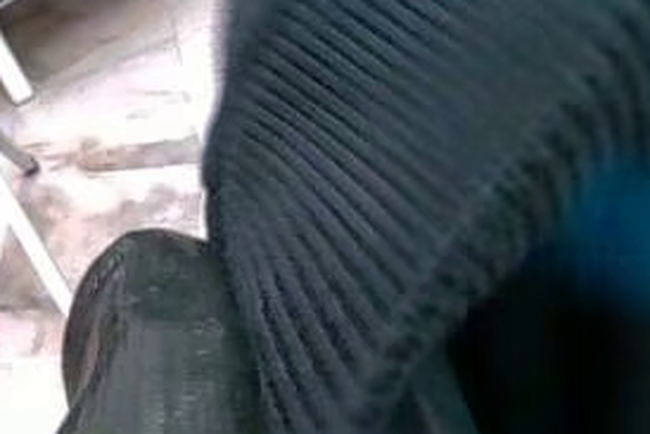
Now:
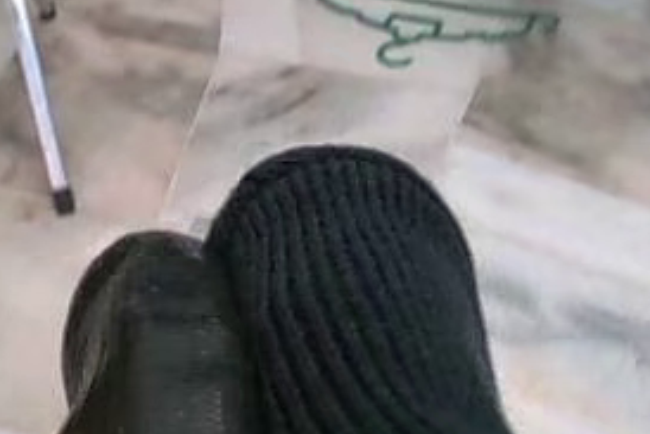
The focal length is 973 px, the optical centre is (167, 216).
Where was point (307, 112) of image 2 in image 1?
hidden
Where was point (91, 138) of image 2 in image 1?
hidden
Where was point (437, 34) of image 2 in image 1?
hidden
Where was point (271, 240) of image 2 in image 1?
on the gripper
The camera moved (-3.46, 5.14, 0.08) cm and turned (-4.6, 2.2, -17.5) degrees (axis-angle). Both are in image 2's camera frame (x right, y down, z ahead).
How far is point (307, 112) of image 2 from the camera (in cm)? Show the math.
Match in image 1: hidden, so can't triangulate
Depth ~ 124.7 cm
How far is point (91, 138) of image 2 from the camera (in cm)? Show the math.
Match in image 1: hidden, so can't triangulate
Depth ~ 126.8 cm
